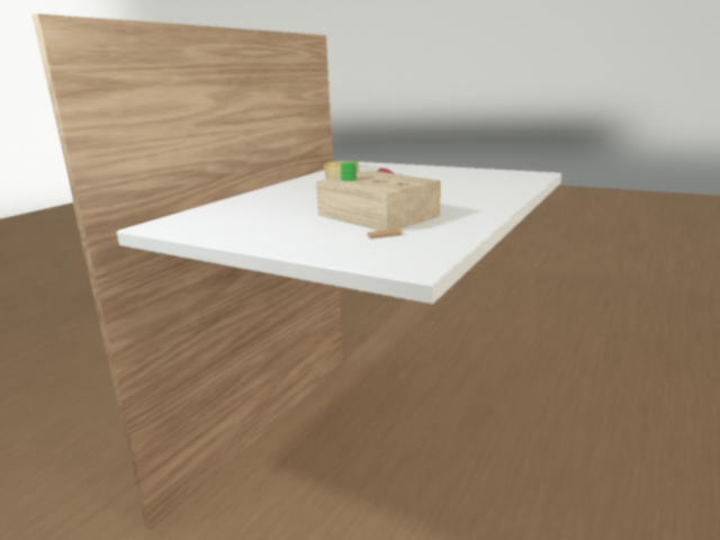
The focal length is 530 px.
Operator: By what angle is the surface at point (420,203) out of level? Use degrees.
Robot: 90
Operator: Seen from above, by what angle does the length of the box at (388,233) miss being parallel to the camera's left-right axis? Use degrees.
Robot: 17
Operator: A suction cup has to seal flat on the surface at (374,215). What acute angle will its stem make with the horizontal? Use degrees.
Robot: 0
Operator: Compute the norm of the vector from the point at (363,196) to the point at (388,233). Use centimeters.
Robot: 10
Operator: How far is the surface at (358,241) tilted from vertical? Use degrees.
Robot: 90
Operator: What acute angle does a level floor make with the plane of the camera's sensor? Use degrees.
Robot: 70
